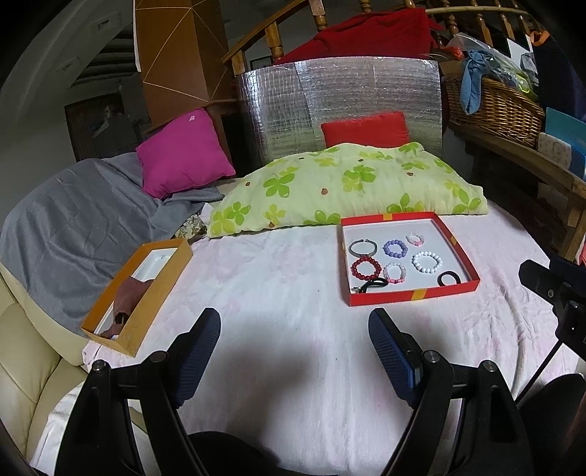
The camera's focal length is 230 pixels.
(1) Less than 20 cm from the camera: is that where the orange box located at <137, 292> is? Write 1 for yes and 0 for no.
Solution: 0
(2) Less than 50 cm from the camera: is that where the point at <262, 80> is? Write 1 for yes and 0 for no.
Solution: 0
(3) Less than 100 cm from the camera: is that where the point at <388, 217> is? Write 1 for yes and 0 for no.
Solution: 1
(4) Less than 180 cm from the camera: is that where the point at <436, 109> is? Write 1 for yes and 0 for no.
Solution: 1
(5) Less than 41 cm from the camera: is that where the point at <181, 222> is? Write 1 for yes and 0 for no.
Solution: 0
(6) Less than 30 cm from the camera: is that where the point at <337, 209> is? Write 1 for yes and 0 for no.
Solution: 0
